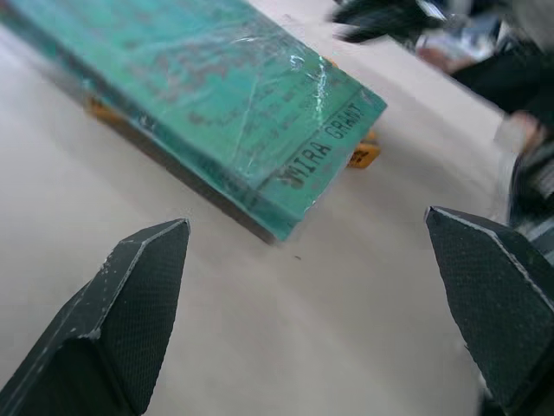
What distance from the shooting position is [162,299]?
0.079m

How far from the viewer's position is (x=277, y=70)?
9.81 inches

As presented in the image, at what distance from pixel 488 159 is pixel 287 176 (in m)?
0.365

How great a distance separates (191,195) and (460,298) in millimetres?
152

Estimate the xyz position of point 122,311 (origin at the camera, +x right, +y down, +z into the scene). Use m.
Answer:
(-0.028, 0.019, 0.062)

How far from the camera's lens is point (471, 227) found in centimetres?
7.9

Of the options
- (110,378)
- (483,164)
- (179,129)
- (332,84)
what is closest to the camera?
(110,378)

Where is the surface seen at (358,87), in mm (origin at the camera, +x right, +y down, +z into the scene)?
(66, -99, 277)

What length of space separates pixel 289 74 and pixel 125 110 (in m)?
0.124

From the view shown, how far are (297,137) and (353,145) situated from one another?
44 mm

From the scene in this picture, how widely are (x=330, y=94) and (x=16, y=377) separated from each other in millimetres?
248

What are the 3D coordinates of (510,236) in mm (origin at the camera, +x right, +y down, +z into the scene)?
(49, 6, 71)

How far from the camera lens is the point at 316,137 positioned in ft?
0.729

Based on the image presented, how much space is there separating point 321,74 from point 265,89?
6.4cm

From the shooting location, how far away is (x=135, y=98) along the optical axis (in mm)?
176

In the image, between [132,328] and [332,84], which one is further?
[332,84]

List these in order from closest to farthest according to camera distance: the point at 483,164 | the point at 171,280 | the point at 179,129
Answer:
the point at 171,280
the point at 179,129
the point at 483,164

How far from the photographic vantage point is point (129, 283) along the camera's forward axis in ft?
0.210

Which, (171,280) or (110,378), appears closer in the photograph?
(110,378)

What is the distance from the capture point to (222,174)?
0.178 metres

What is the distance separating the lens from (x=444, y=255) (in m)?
0.092

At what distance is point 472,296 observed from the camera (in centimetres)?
7.8
